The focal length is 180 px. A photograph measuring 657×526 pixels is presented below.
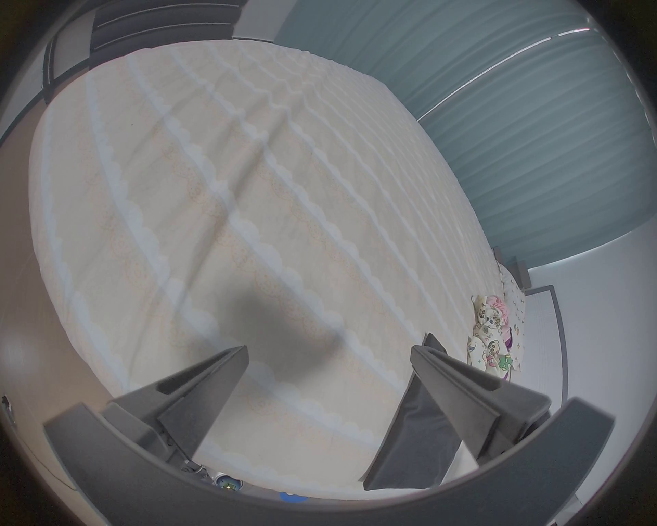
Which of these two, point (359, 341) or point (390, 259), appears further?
point (390, 259)

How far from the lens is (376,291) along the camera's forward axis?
211 mm

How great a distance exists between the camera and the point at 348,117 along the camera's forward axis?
308 millimetres

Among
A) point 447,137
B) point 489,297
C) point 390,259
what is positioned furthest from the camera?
point 447,137

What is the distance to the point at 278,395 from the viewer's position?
0.119 m

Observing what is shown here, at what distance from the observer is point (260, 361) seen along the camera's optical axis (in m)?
0.121

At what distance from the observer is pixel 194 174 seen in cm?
12.4

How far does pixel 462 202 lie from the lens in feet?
2.439

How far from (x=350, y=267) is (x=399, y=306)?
96 mm

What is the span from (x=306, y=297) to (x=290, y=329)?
3.2cm

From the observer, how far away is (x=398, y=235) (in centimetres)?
27.5

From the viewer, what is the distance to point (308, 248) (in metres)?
0.173

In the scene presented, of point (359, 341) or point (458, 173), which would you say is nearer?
point (359, 341)

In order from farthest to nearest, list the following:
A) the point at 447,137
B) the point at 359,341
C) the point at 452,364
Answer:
the point at 447,137
the point at 359,341
the point at 452,364

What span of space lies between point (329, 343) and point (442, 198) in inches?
23.34

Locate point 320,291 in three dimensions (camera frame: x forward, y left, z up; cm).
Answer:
(16.8, 0.6, -2.8)

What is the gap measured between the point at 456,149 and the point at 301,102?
4.709 ft

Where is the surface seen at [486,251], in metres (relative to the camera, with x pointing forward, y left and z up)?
(0.834, -0.944, 0.068)

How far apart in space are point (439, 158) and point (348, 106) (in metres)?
0.710

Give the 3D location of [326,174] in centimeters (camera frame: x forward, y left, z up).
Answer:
(21.8, 0.1, 11.6)

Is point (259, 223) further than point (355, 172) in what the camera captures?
No

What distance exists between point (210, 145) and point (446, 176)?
3.051 ft

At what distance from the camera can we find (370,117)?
1.257ft
